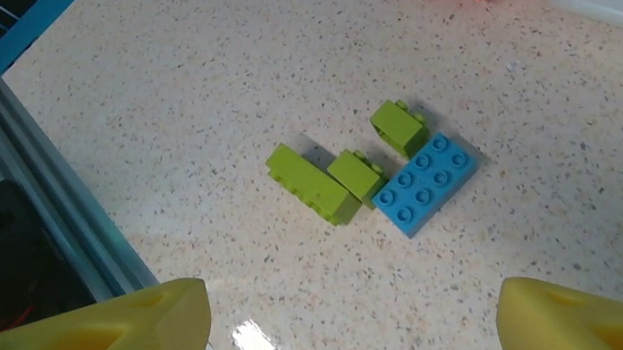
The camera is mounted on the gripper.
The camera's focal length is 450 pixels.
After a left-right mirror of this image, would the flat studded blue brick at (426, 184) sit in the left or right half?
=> left
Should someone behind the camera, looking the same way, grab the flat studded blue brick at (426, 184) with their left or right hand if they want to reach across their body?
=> left
